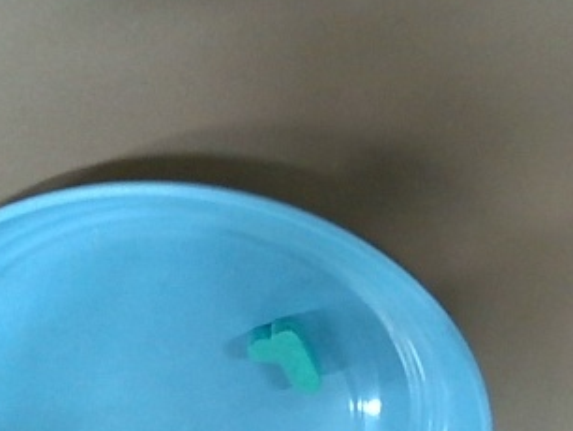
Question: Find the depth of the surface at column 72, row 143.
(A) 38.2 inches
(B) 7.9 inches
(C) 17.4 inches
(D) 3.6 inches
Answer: B

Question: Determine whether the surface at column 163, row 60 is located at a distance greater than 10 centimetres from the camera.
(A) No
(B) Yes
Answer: B

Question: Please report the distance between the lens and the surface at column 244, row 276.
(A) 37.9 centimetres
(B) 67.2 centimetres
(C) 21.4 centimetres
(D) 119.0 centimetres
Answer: C

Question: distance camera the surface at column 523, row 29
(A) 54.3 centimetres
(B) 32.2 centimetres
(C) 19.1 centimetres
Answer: C

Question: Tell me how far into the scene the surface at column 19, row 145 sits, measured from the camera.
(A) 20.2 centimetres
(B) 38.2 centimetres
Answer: A

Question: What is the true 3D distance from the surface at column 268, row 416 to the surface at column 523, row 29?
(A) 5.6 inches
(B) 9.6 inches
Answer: A

